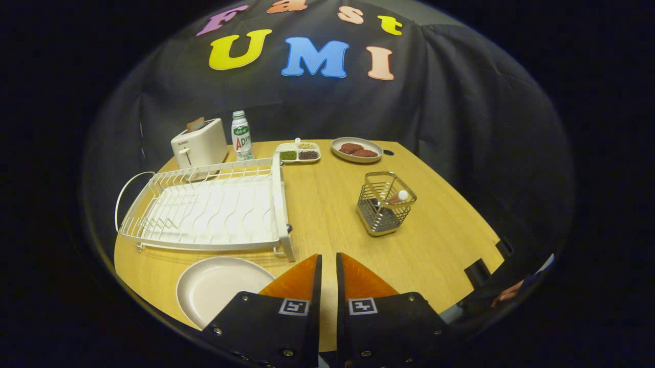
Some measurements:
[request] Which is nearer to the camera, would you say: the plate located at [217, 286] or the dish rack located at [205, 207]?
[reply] the plate
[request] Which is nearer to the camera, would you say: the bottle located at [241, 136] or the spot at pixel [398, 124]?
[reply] the bottle located at [241, 136]
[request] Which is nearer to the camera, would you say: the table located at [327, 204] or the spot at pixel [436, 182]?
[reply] the table located at [327, 204]
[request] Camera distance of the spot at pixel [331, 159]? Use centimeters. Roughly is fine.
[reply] 56 cm
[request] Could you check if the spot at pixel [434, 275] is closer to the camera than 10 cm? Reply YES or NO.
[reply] NO
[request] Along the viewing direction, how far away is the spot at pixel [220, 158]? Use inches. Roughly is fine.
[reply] 17 in
